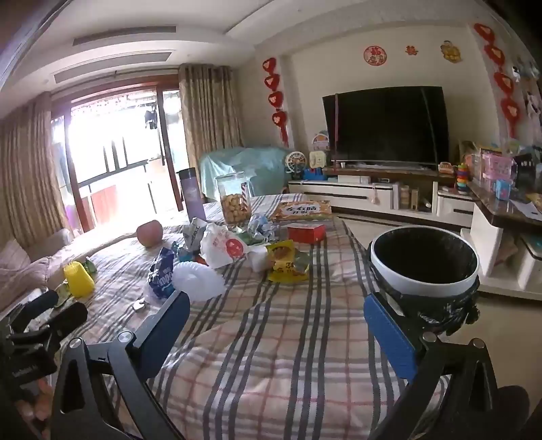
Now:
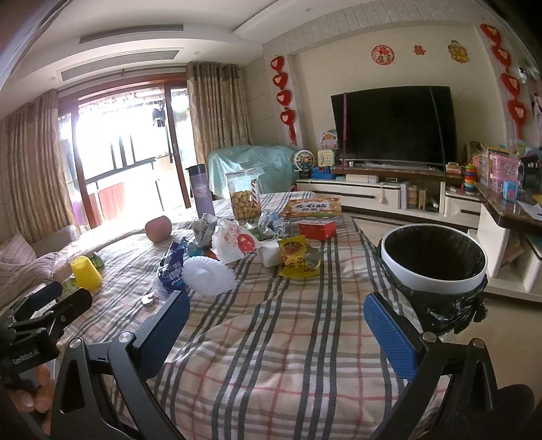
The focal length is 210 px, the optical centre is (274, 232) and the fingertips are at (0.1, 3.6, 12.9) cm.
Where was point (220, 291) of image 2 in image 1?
[209, 296]
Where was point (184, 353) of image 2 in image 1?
[175, 359]
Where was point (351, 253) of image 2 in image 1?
[340, 256]
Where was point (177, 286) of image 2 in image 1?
[167, 292]
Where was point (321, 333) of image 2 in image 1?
[309, 339]
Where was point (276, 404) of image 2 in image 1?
[265, 409]
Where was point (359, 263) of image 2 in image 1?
[349, 266]
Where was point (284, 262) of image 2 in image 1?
[272, 266]
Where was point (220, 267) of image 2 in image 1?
[209, 272]
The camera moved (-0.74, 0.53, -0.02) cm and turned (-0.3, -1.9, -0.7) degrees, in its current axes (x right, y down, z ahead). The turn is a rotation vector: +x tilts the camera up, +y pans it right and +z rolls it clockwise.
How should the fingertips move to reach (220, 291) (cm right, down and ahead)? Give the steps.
Same point in image 1: (209, 296)
Lens distortion: small
With the camera's turn undone = (209, 296) rotated by (0.3, 1.9, 0.7) degrees = (216, 293)
Disparity in x = 216 − 220 = -4 px, too small to triangulate
Depth by eye ≈ 31.2 cm
Right of the camera ≈ -8.5 cm
Down from the camera ≈ 9.2 cm
Offset = (right, down, depth) − fingertips = (-8.5, 9.2, 31.2) − (0.1, 3.6, 12.9) = (-8.6, 5.6, 18.3) cm
If I closed now, would that point be between the fingertips? no
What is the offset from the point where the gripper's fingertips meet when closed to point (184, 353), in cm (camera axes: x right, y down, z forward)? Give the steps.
Same point in image 1: (175, 359)
Lens distortion: too large to triangulate
Depth by eye ≈ 20.1 cm
Right of the camera ≈ -10.6 cm
Down from the camera ≈ 14.3 cm
Offset = (right, down, depth) − fingertips = (-10.6, 14.3, 20.1) − (0.1, 3.6, 12.9) = (-10.7, 10.7, 7.2) cm
If I closed now, would that point be between the fingertips? no
